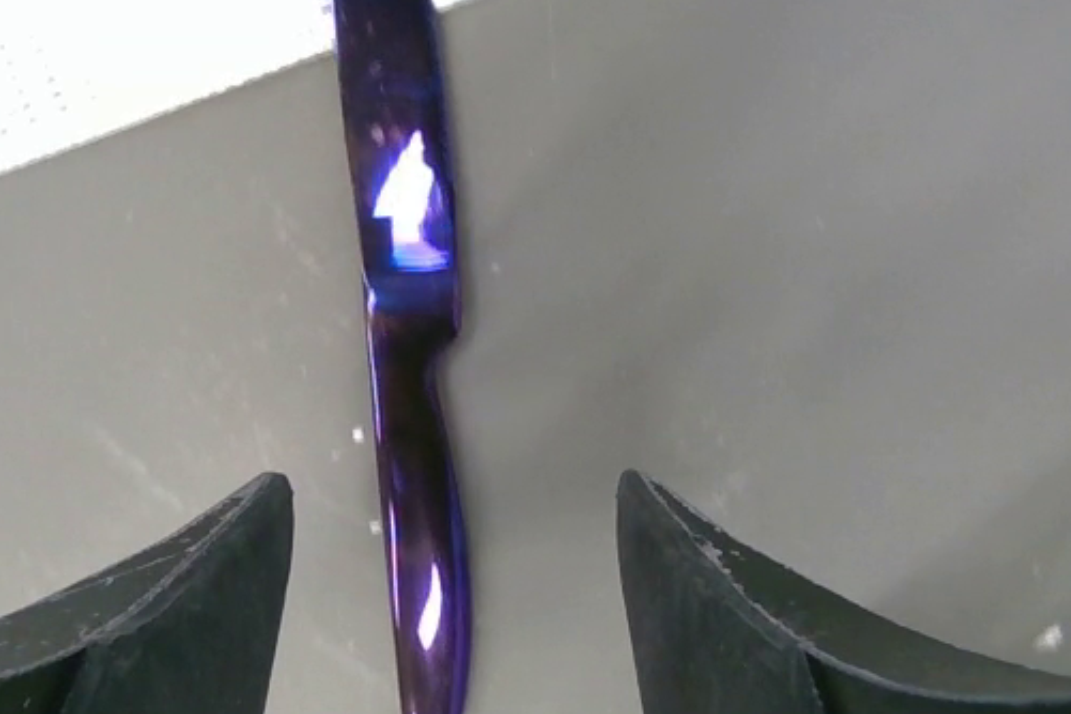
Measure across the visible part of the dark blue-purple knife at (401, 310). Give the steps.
True size ≈ 1.8 cm
Edges: (366, 314), (457, 305)
Size in pixels = √((457 - 366)² + (314 - 305)²) = 91 px
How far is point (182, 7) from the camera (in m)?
0.153
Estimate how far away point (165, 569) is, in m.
0.097
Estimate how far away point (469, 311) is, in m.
0.167
